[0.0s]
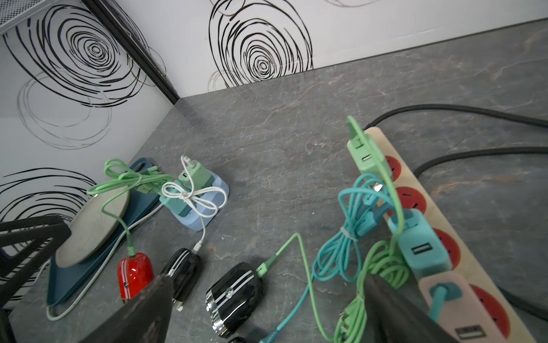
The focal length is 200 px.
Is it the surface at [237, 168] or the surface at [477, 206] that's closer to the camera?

the surface at [477, 206]

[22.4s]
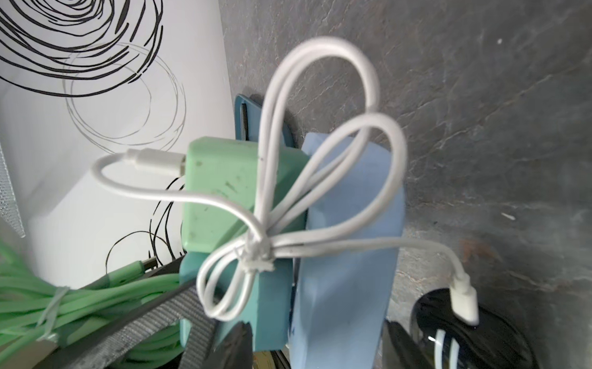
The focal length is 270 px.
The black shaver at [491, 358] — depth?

10.6 cm

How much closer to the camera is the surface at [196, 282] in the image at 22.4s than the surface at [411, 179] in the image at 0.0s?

11.2 cm

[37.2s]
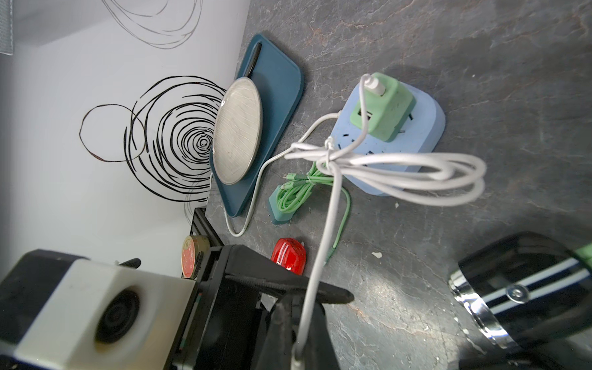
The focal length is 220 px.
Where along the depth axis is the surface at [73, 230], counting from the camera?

50.9 cm

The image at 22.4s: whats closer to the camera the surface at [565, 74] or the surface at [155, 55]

the surface at [565, 74]

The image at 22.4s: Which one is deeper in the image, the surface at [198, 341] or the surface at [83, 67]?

the surface at [83, 67]

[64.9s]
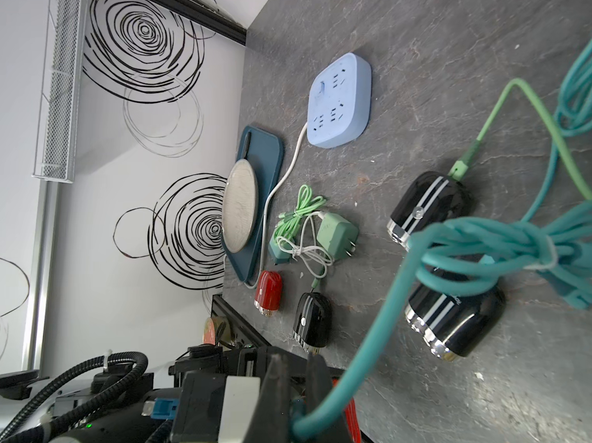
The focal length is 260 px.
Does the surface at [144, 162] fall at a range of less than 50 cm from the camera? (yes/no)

no

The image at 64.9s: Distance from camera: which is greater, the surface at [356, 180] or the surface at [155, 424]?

the surface at [356, 180]

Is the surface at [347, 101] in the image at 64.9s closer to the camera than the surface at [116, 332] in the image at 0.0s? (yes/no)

no

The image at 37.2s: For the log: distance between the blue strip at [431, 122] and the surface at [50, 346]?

23.7 cm

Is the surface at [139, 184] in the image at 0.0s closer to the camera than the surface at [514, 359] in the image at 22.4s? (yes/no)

no

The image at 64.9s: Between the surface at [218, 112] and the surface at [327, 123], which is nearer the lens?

the surface at [327, 123]

